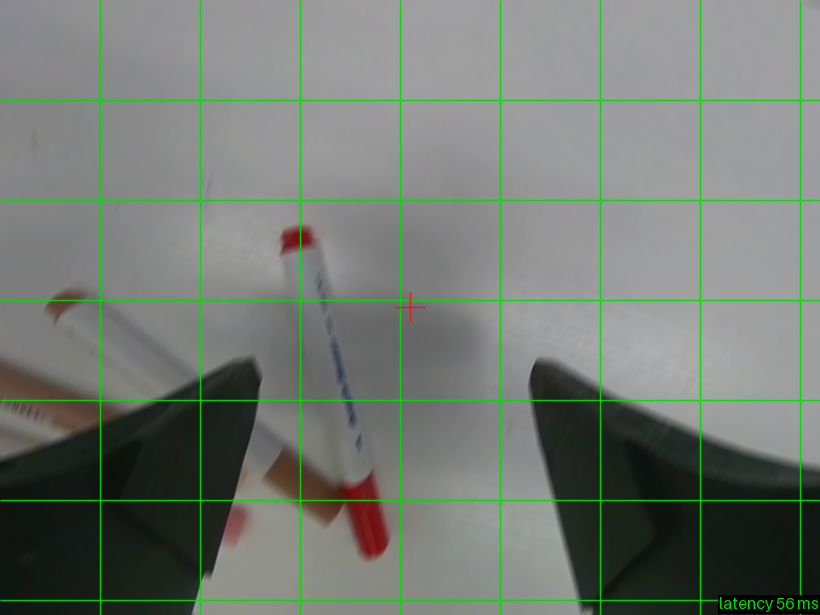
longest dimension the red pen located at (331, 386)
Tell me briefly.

About 12.5 cm, I think.

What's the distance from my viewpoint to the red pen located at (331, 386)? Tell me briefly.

About 18.3 cm.

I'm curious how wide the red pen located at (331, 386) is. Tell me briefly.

About 1.3 cm.

